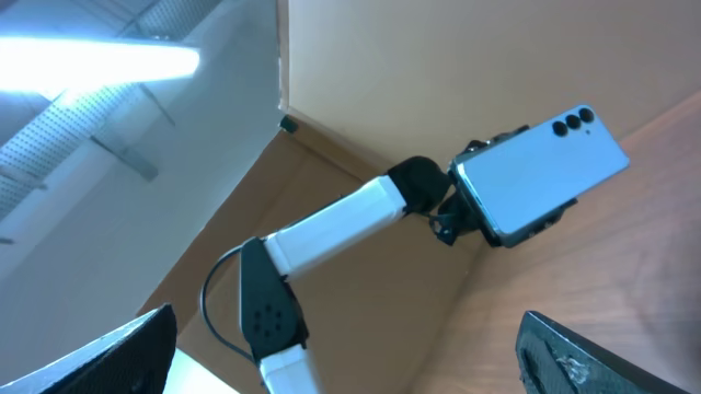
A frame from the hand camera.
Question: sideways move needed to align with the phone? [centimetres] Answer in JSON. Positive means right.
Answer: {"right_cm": 14.3}

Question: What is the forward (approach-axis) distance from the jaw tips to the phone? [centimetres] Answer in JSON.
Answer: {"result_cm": 20.5}

